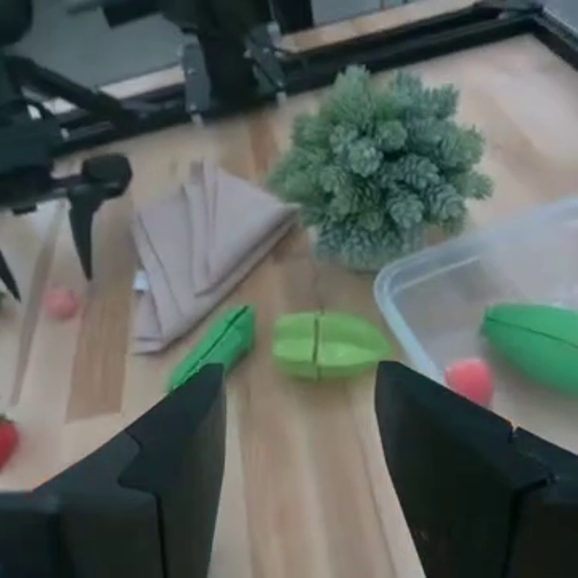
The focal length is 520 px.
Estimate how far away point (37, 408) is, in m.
0.409
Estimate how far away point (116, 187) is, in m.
0.463
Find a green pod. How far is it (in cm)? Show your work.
Pixel: (564, 349)
Edge pixels: (548, 384), (574, 311)
Size in the image = √((574 - 548)² + (384 - 311)²) = 77 px
Physical size ≈ 4.5 cm
Distance = focal length · physical size / size in the image = 520 · 4.5 / 77 = 30.4 cm
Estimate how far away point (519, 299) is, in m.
0.379
